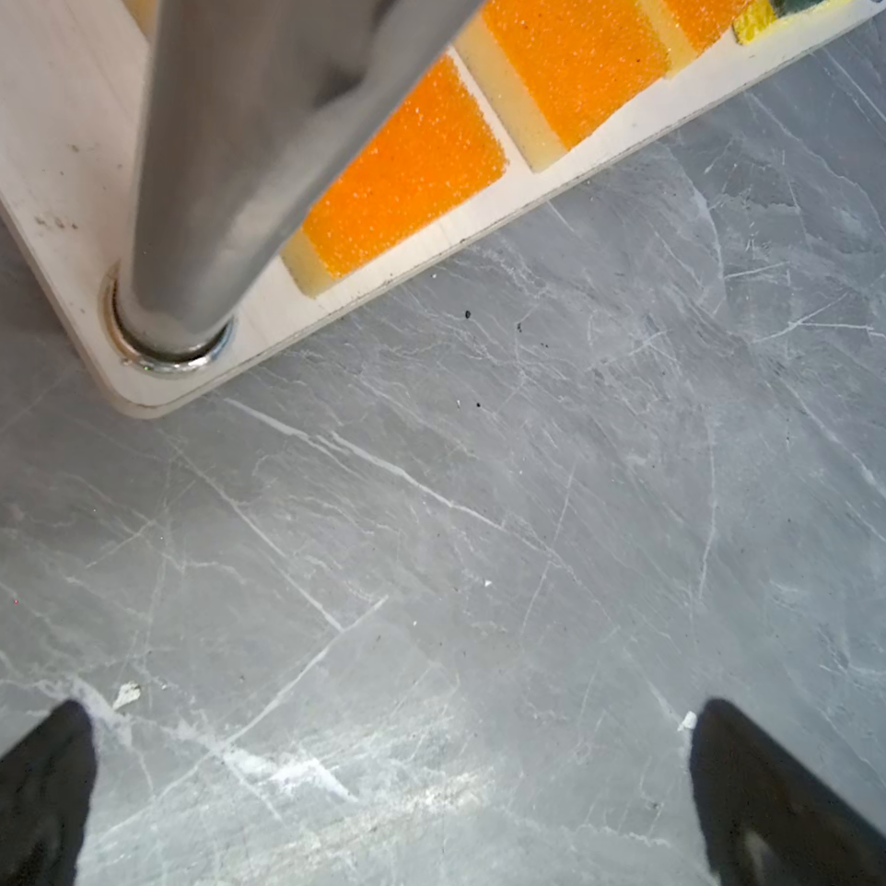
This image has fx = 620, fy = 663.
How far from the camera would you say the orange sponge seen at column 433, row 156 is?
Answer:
roughly 6.8 inches
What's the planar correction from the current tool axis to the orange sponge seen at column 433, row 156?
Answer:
0.4 inches to the right; 2.5 inches up
